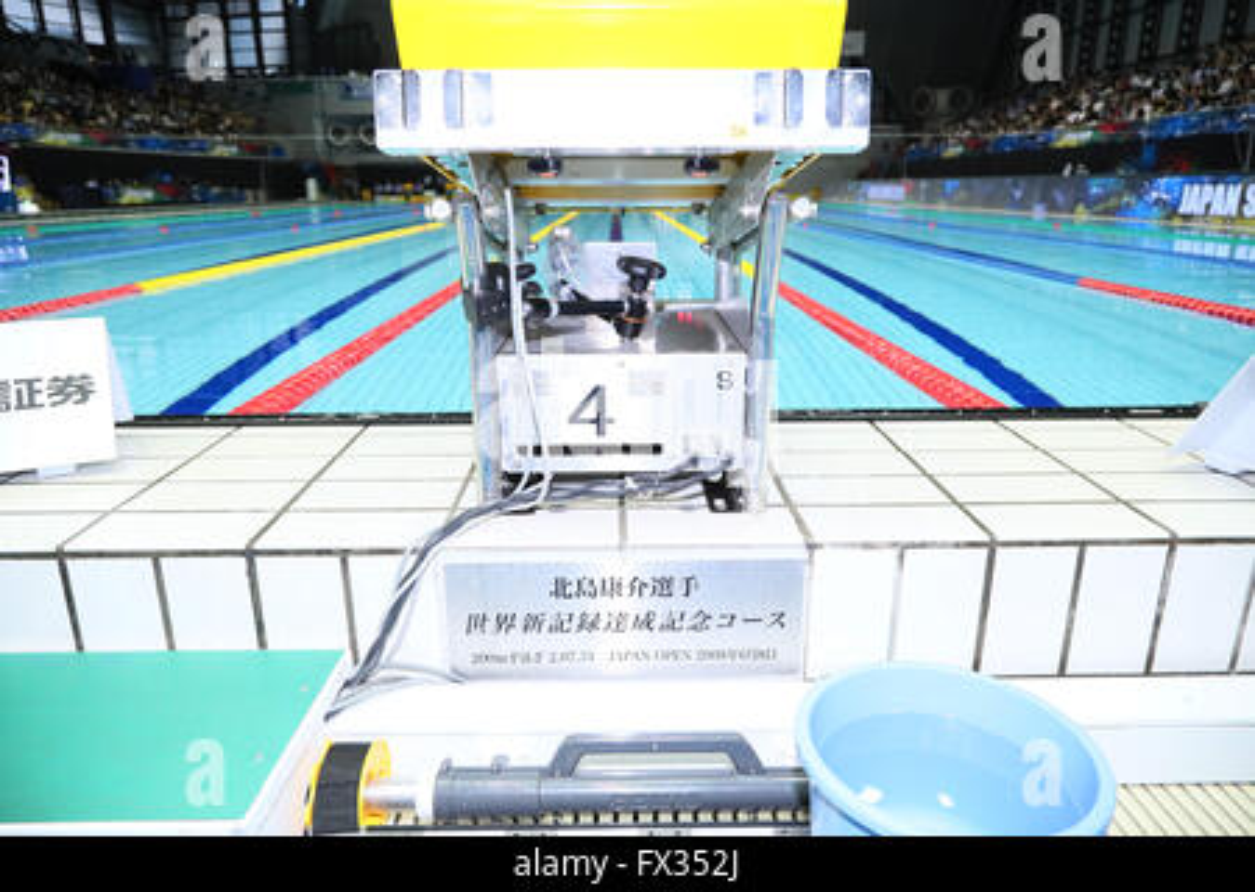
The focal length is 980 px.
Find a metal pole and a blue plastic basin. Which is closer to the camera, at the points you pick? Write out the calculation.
Metal pole: at (762, 347), depth ≈ 120.4 cm
Blue plastic basin: at (946, 759), depth ≈ 104.6 cm
Depths: 104.6 < 120.4
Closer: blue plastic basin
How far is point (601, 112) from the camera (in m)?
0.98
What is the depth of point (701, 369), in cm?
121.8
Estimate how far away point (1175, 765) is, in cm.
120.9
